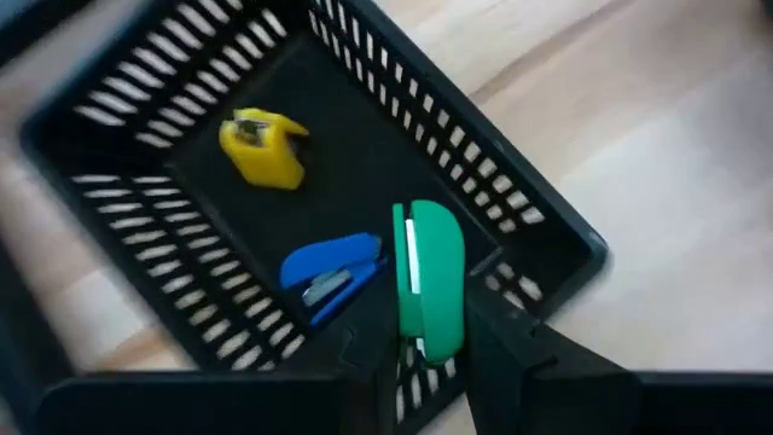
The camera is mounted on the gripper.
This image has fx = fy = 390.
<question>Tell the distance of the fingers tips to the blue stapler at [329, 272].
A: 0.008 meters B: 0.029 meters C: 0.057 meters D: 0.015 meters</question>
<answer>C</answer>
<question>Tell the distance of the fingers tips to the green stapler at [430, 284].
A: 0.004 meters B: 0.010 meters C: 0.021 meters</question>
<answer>C</answer>
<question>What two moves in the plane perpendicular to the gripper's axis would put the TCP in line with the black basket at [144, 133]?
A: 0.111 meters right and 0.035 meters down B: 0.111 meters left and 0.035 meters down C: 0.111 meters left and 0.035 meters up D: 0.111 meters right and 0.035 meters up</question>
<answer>C</answer>
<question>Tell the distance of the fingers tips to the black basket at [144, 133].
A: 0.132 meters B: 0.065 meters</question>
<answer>A</answer>
